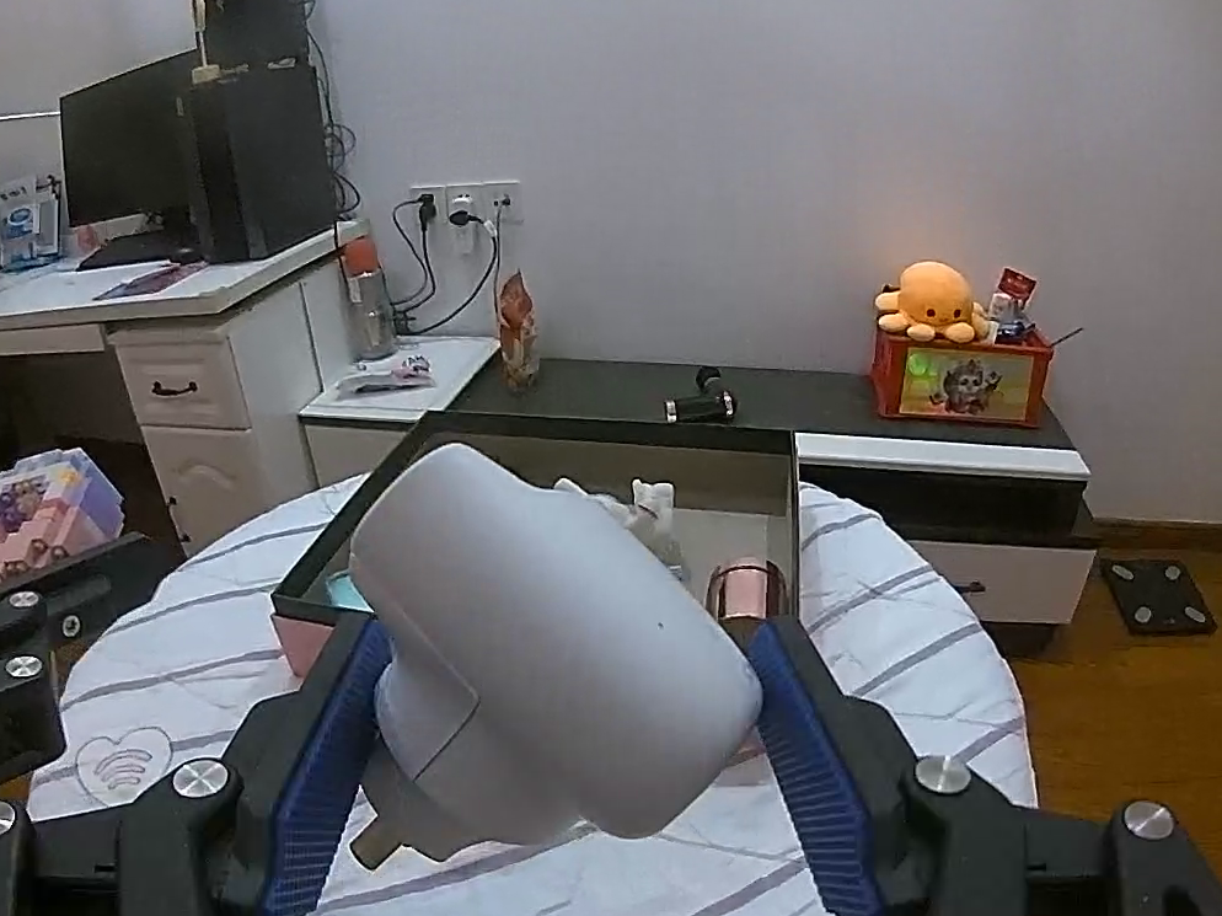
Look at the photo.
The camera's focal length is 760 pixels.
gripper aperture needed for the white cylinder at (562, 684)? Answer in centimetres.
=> 4.2
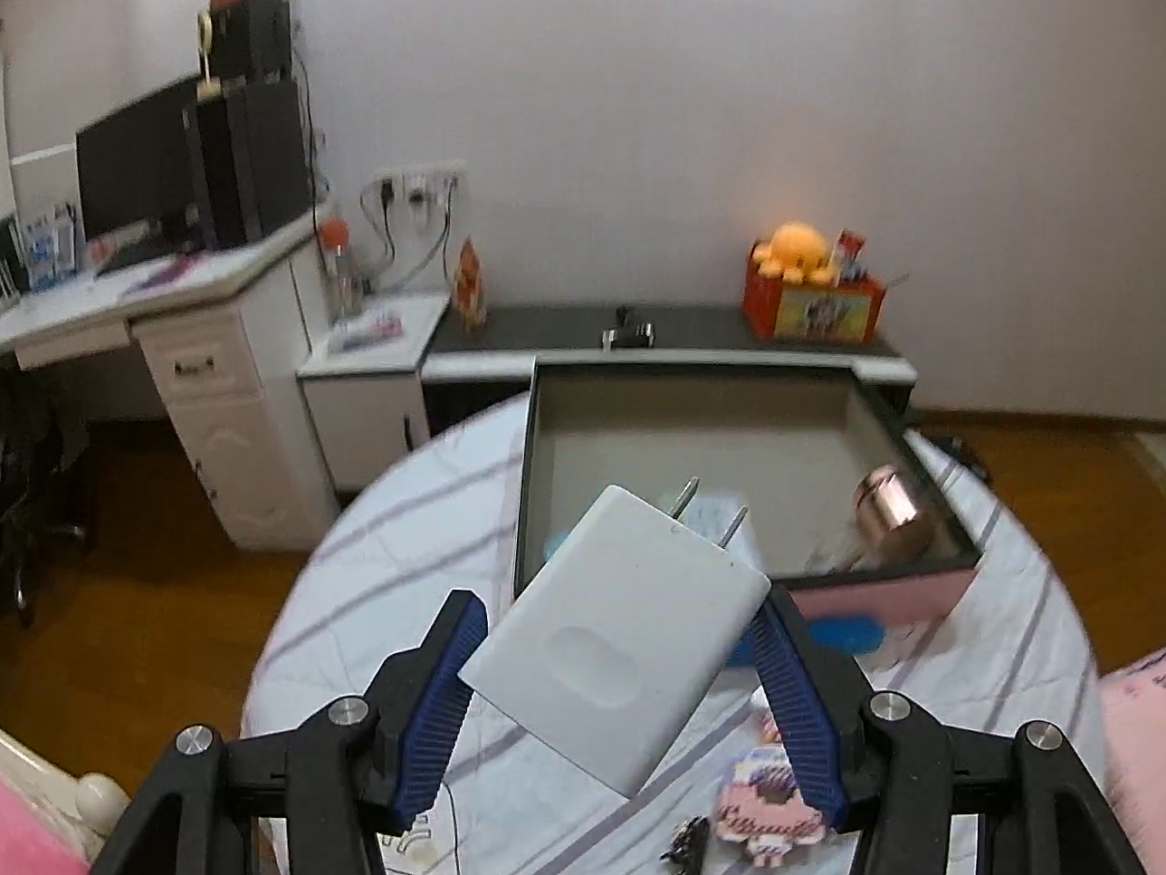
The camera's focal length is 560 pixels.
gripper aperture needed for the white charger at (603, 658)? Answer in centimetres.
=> 3.7
